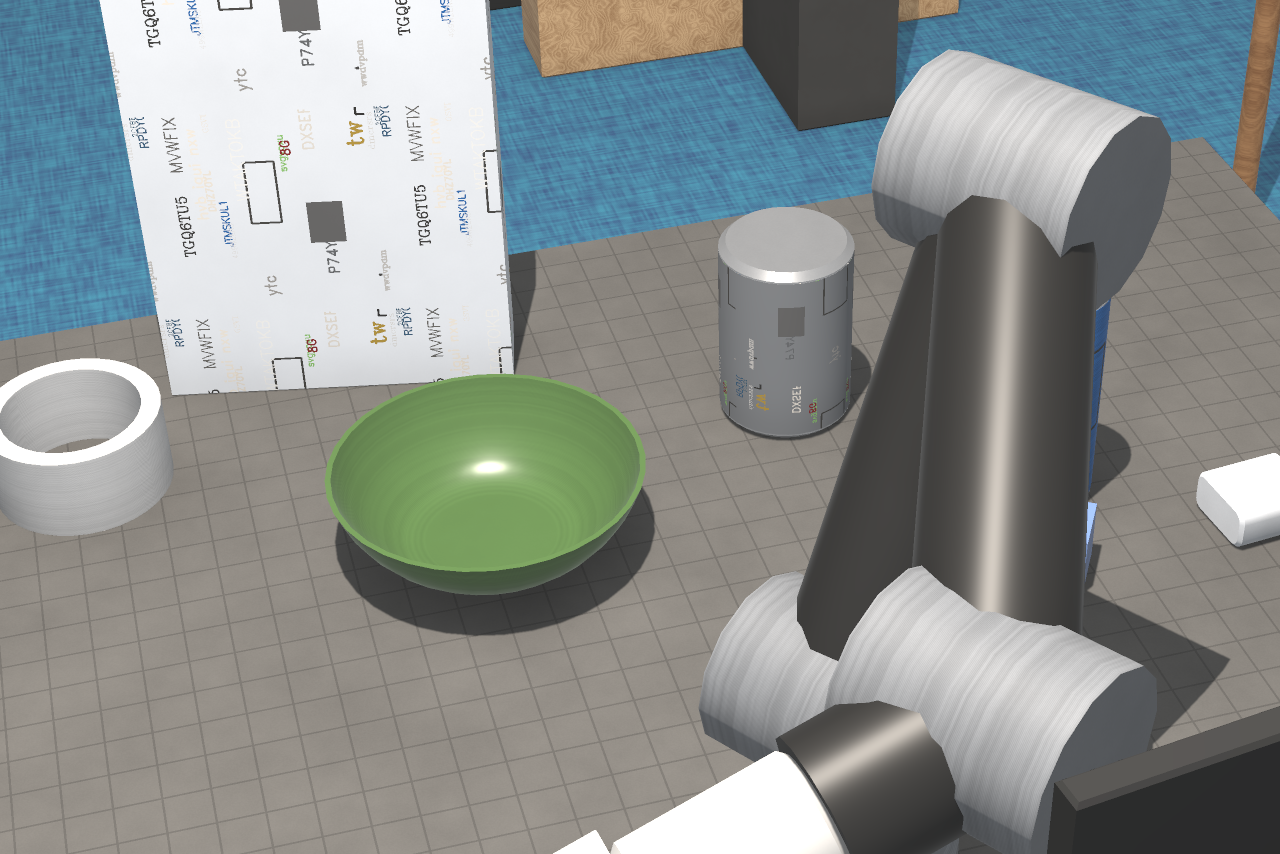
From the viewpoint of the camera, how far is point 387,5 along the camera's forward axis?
4.045 feet

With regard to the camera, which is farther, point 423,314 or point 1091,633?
point 423,314

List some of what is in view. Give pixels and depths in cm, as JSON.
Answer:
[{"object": "can", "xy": [785, 321], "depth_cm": 127.5}]

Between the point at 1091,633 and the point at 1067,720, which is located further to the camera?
the point at 1091,633

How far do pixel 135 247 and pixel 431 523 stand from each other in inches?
63.14

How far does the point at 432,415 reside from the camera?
1294 millimetres

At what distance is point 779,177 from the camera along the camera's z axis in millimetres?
2860

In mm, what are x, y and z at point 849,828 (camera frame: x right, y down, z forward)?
(71, 137, 810)

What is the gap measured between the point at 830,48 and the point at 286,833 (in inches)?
76.40

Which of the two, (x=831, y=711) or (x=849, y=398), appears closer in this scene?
(x=831, y=711)

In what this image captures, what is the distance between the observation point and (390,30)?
1.241m

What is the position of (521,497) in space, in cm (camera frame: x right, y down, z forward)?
(-6.4, 3.8, 128.5)

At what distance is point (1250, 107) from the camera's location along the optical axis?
8.554 feet

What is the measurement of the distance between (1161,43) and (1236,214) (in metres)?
1.671

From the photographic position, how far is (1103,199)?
912mm

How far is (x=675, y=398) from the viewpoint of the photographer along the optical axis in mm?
1360

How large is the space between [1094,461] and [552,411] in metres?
0.298

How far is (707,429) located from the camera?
133.5 centimetres
